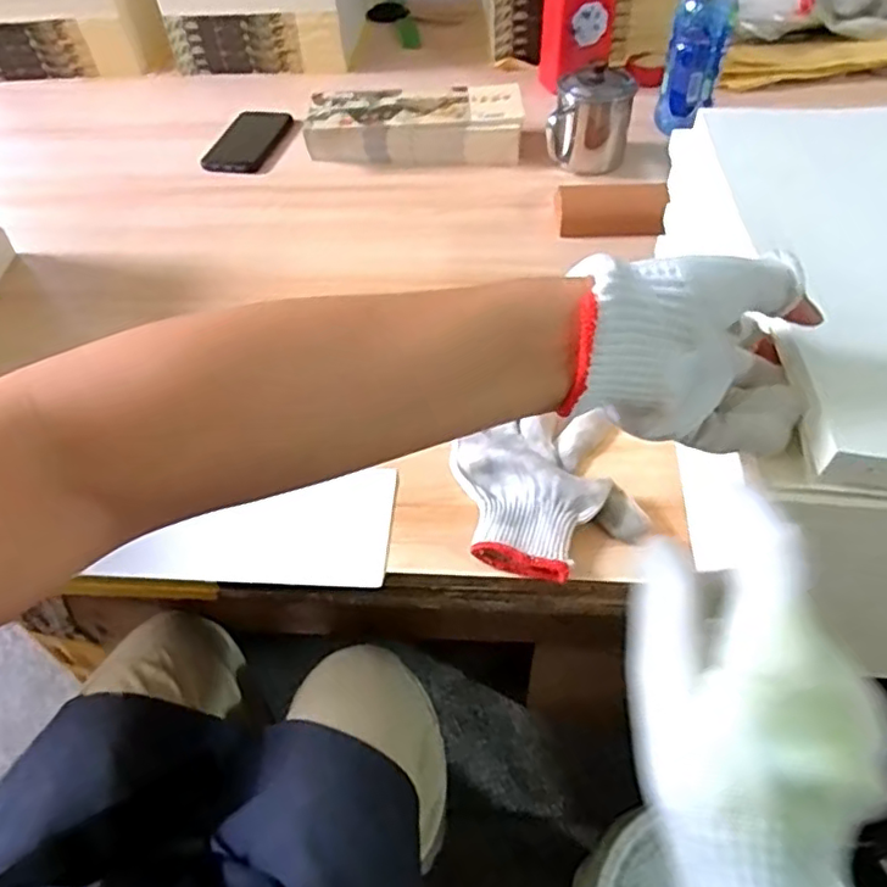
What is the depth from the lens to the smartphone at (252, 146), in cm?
90.7
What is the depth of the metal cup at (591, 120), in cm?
81.2
